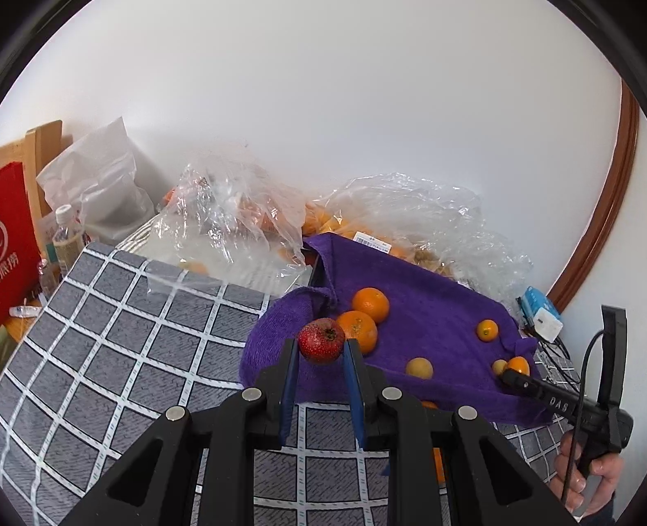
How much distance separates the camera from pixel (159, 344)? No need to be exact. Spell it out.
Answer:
sixteen centimetres
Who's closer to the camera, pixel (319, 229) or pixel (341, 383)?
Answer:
pixel (341, 383)
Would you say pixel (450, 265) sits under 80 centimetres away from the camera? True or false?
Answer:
true
